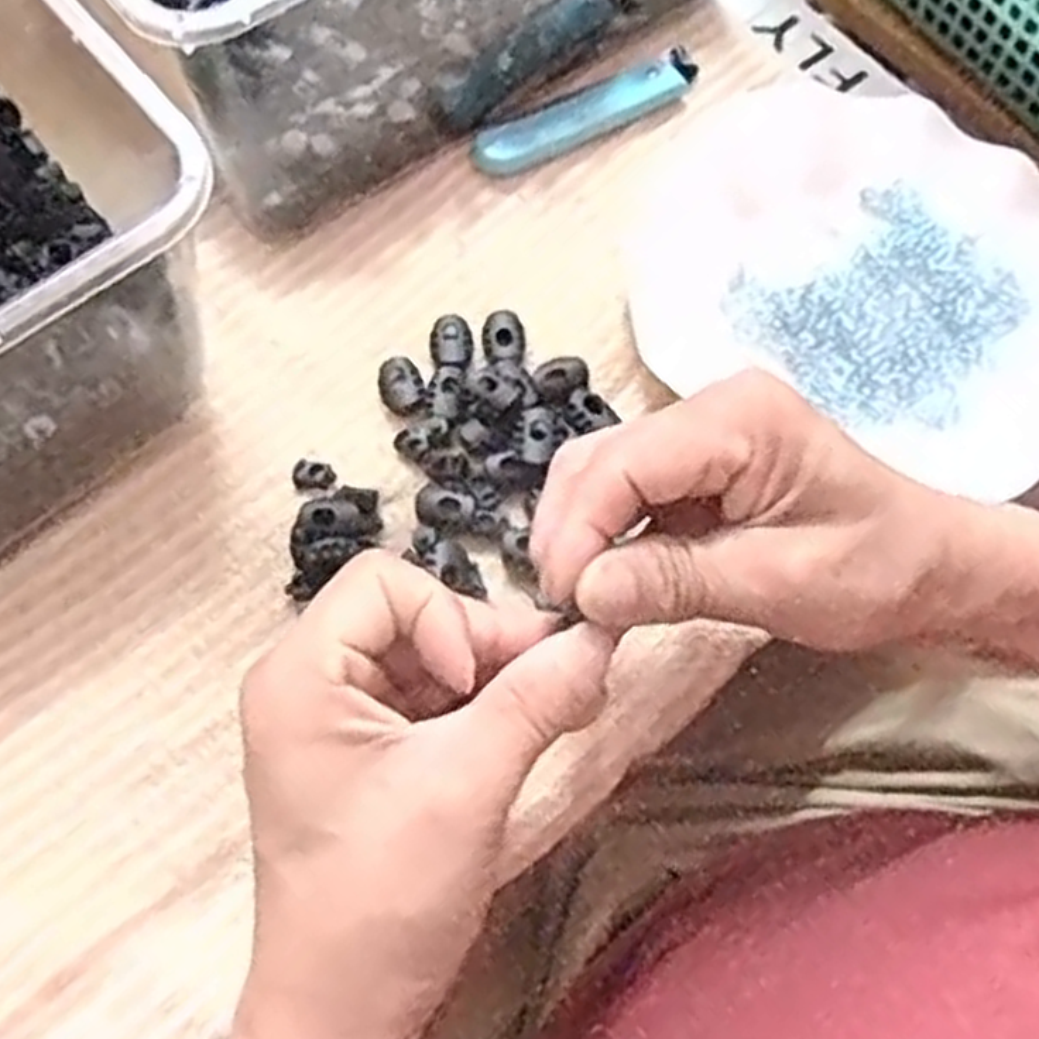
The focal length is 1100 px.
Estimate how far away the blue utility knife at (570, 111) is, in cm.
47.9
